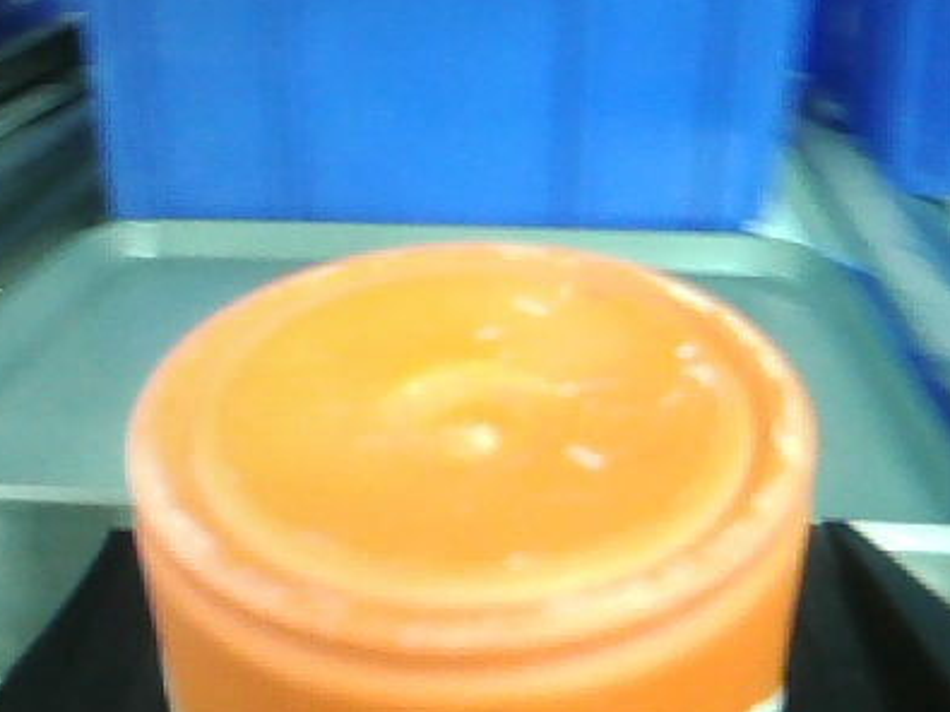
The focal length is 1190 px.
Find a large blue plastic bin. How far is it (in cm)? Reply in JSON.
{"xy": [455, 42], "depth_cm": 54.3}
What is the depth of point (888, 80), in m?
0.673
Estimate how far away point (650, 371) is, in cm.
8.4
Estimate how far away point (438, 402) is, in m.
0.082
